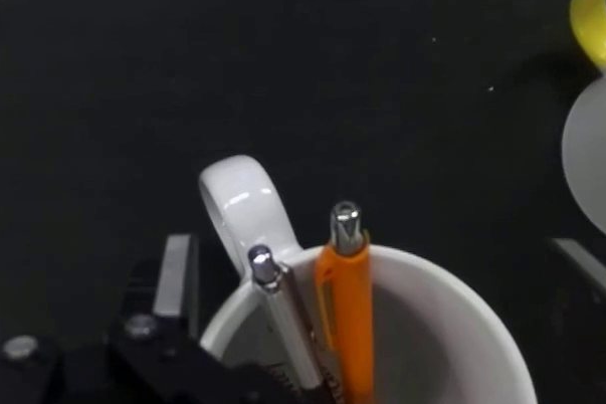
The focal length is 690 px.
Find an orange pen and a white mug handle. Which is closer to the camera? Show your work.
Orange pen: pixel (353, 324), depth ≈ 16.9 cm
White mug handle: pixel (236, 188), depth ≈ 19.4 cm
Comparison: 16.9 < 19.4
Closer to the camera: orange pen
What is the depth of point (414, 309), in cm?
19.5
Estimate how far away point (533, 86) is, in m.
0.289
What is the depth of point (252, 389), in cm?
9.8
